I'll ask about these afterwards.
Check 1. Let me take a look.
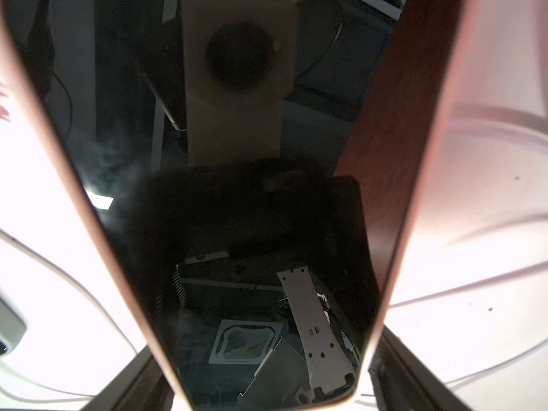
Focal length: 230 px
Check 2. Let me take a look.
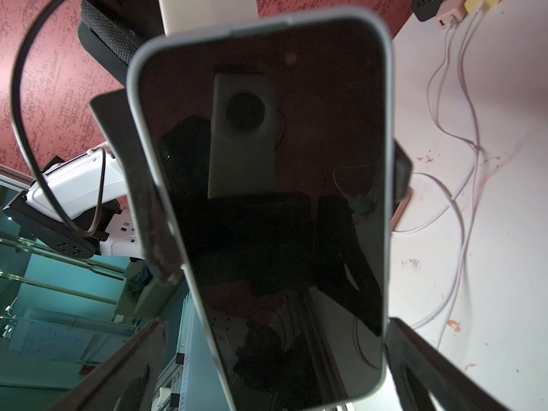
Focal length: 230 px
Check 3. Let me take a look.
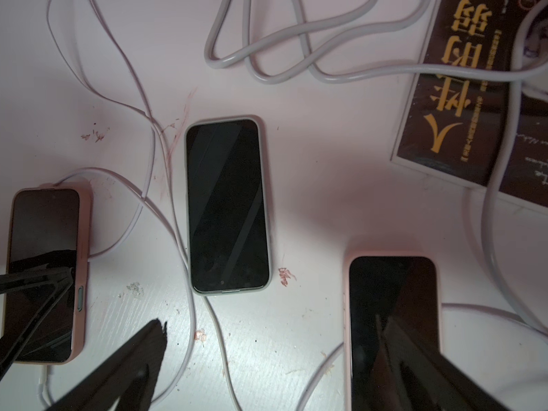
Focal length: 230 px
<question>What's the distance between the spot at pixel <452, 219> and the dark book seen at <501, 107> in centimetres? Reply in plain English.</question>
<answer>Straight-line distance, the spot at pixel <452, 219> to the dark book seen at <501, 107>: 10.1 centimetres.</answer>
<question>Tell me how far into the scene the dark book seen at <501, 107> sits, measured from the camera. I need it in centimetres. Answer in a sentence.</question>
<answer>The distance between the lens and the dark book seen at <501, 107> is 20.3 centimetres.</answer>
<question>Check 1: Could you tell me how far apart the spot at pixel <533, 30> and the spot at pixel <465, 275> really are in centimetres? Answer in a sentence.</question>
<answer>The direct distance between the spot at pixel <533, 30> and the spot at pixel <465, 275> works out to 11.1 centimetres.</answer>
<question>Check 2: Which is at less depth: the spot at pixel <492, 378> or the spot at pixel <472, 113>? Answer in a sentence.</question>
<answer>In the comparison between the spot at pixel <492, 378> and the spot at pixel <472, 113>, the closer to the camera is the spot at pixel <492, 378>.</answer>
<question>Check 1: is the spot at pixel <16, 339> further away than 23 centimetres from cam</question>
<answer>no</answer>
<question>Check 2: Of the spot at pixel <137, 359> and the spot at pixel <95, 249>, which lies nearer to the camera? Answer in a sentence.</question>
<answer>Of the spot at pixel <95, 249> and the spot at pixel <137, 359>, the one nearer the lens is the spot at pixel <137, 359>.</answer>
